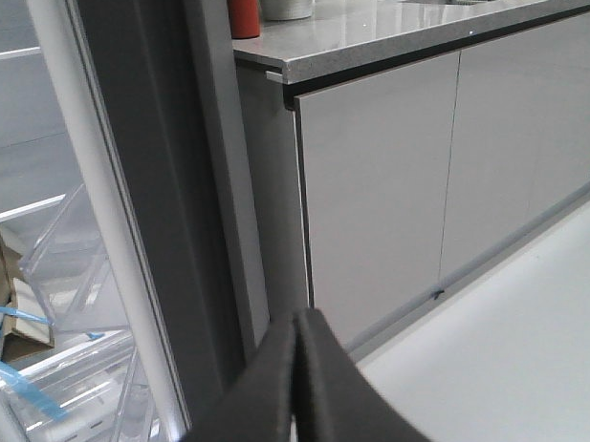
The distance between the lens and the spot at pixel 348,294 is 117 cm.
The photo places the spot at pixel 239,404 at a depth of 7 cm.
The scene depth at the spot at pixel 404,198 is 117 cm.
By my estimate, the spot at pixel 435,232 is 135 cm from the camera.
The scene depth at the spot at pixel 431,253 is 138 cm.
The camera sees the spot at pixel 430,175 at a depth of 121 cm.
